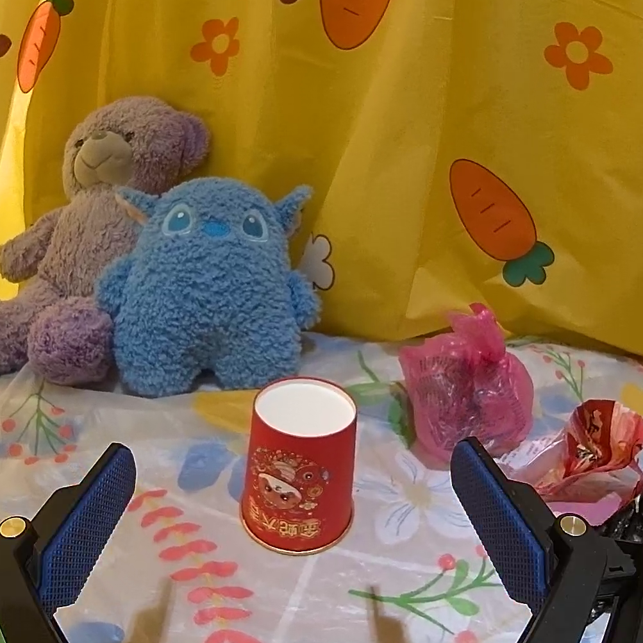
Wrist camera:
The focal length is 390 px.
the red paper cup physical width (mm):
55
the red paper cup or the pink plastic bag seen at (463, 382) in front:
red paper cup
